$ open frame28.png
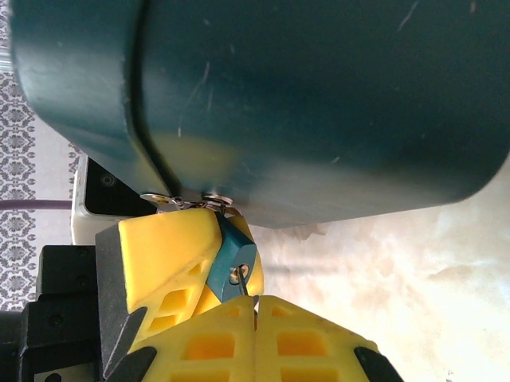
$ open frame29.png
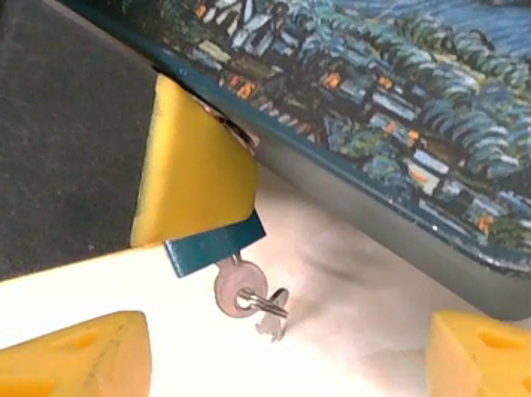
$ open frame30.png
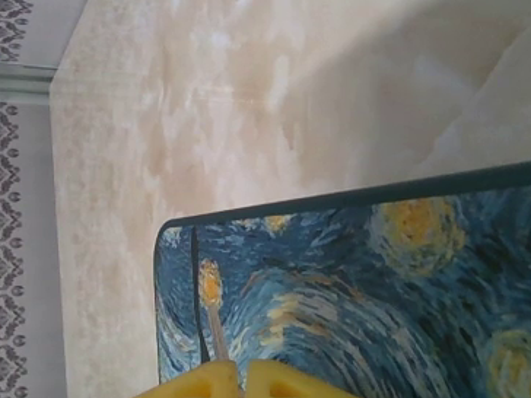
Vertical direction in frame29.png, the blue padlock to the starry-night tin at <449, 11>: up.
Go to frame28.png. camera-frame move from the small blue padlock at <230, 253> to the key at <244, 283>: 4 millimetres to the right, 12 millimetres down and 6 millimetres forward
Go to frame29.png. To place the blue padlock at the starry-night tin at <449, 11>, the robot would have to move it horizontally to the right in the image.
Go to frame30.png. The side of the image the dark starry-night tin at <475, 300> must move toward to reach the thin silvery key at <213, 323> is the left.
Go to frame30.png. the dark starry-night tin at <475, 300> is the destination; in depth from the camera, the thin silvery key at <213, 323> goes closer
